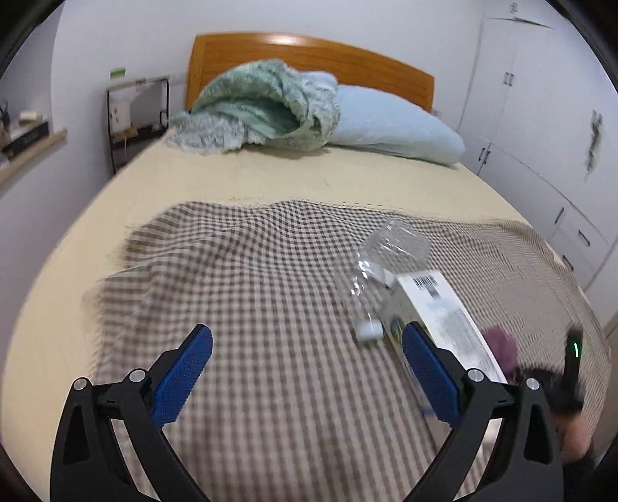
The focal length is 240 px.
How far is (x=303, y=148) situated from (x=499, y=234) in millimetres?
729

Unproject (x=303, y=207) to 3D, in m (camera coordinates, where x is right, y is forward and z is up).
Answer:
(-0.004, 0.467, 0.104)

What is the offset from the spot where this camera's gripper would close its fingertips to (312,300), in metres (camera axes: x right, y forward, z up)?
(0.009, 0.167, -0.018)

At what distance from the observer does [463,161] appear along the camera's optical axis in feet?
5.38

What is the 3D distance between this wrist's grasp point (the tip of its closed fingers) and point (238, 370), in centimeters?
13.2

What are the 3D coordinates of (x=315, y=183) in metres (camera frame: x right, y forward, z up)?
(0.026, 0.604, 0.199)

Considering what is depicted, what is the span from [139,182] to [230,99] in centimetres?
39.4

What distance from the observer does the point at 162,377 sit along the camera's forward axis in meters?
0.06

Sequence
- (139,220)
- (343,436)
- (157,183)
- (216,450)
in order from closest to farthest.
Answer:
(216,450) < (343,436) < (139,220) < (157,183)

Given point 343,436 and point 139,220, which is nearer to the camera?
point 343,436

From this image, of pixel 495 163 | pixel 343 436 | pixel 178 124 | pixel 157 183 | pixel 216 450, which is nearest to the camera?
pixel 216 450

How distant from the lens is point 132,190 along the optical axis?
460 mm

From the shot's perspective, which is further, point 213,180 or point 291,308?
point 213,180

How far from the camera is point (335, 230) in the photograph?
1.407 feet

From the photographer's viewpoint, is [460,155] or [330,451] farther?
[460,155]

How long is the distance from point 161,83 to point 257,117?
107.8 centimetres

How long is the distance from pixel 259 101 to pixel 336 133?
0.35 metres

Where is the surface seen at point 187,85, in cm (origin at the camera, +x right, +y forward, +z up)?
(-74.9, 105.6, 109.8)

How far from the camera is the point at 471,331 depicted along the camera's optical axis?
7.82 inches

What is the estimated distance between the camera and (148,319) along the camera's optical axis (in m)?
0.22

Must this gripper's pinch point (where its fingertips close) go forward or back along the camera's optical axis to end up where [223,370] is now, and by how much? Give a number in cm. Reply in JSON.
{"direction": "forward", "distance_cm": 7.9}

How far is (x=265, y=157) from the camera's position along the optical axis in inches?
27.26

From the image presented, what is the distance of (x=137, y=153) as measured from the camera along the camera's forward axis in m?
1.09

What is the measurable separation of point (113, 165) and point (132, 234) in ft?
4.43

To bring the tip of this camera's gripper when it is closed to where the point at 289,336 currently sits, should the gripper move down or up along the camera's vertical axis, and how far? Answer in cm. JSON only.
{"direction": "down", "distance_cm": 5.2}

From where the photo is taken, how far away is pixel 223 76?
0.56m

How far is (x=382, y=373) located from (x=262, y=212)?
0.31 metres
